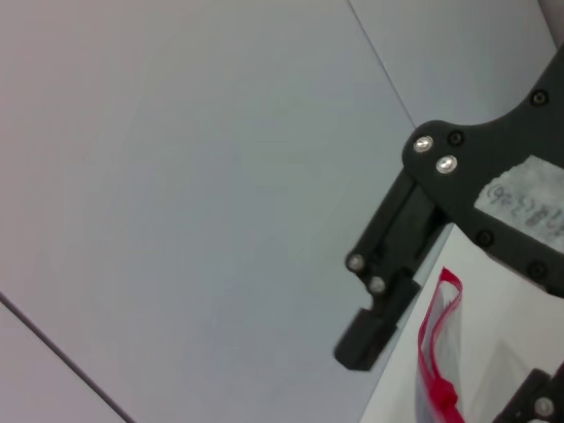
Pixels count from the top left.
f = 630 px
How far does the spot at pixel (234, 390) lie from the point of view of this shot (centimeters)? 42.8 centimeters
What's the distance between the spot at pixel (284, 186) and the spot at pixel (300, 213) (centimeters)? 2.6 centimeters
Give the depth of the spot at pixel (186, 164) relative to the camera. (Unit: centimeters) 41.6 centimeters
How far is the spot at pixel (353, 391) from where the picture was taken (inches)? 20.4 inches
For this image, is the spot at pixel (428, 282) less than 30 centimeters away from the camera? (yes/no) no
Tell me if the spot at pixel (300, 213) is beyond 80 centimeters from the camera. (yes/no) no
